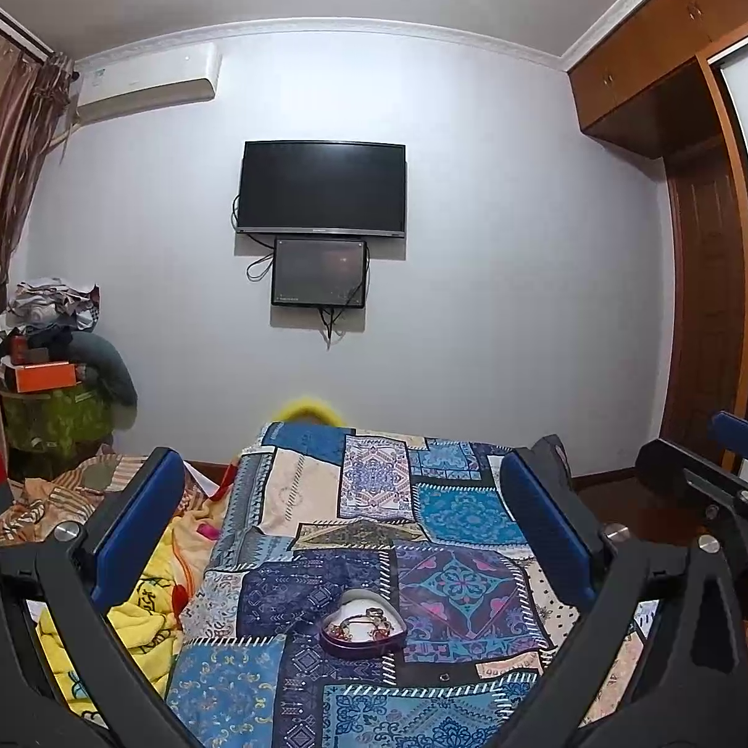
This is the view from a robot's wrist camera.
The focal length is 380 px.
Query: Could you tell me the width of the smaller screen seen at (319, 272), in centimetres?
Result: 39.1 cm.
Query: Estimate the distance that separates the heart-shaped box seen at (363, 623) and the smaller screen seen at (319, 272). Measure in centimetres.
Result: 137.0 cm.
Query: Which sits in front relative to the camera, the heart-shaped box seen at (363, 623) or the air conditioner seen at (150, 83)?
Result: The heart-shaped box.
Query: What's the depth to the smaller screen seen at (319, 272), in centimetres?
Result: 157.1 cm.
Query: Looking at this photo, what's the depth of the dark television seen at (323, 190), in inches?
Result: 60.8 in.
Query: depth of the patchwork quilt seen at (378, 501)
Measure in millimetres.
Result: 806 mm.
